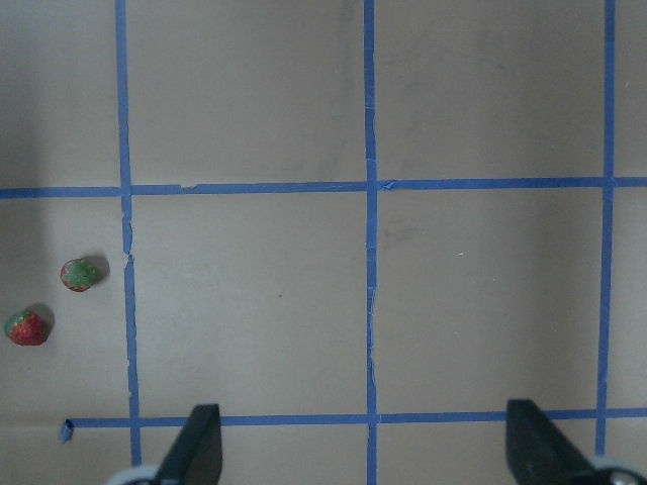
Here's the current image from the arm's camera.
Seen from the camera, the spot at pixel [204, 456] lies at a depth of 12.7 cm.
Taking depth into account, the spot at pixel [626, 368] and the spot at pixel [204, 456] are 49.9 cm apart.
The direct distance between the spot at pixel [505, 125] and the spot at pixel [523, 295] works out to 17.1 cm.
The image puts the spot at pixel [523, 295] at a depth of 47.5 cm.
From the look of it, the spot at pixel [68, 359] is 47.8 cm from the camera.
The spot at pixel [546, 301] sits 47.6 cm from the camera.
